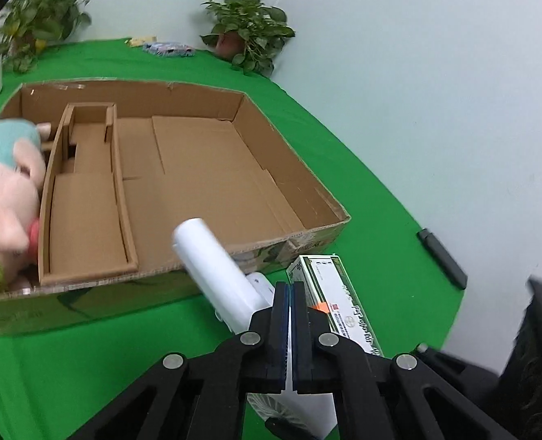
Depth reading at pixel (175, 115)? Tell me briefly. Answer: About 47.1 cm.
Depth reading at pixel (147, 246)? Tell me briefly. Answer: About 27.0 cm.
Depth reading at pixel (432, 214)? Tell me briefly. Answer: About 63.1 cm.
